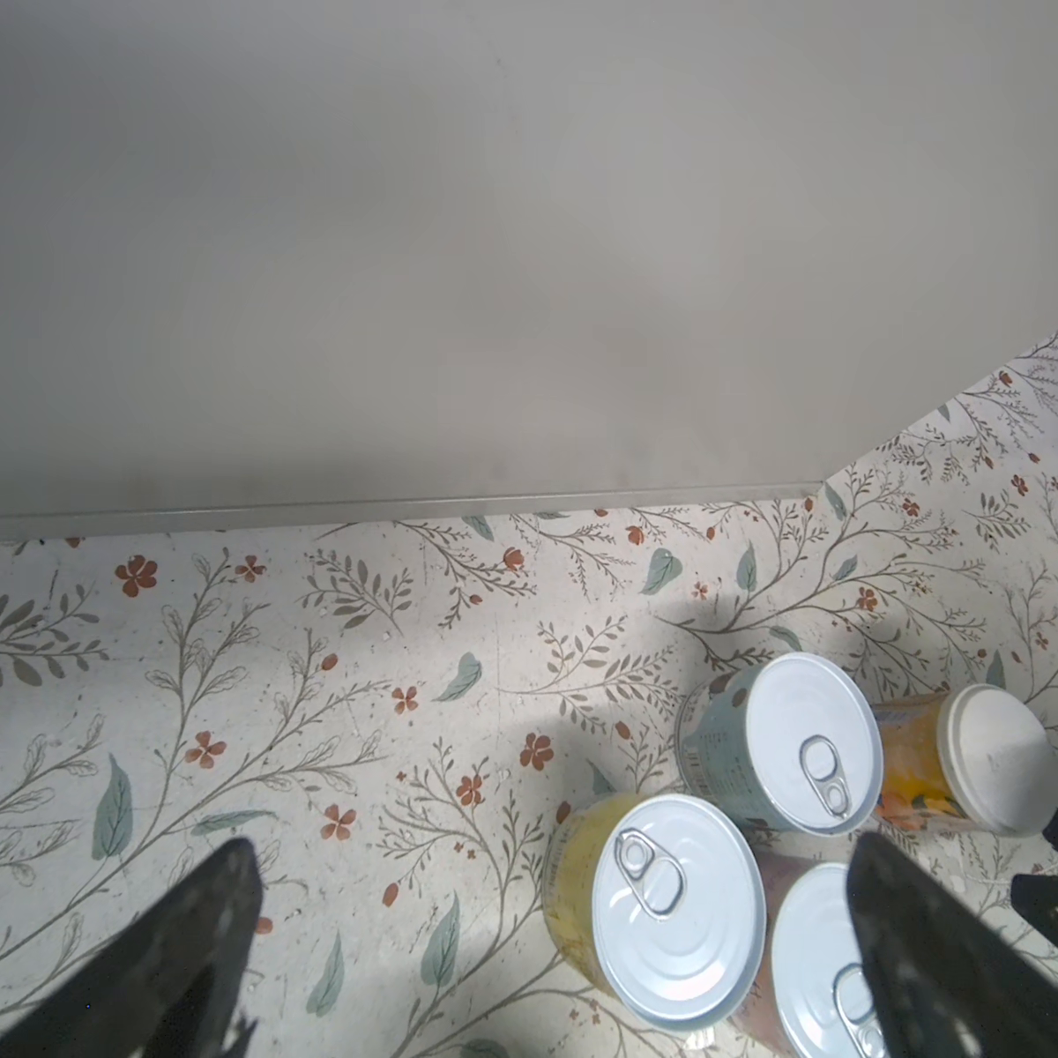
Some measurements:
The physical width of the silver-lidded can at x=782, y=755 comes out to 0.096 meters.
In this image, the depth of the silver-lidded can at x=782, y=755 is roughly 0.267 meters.
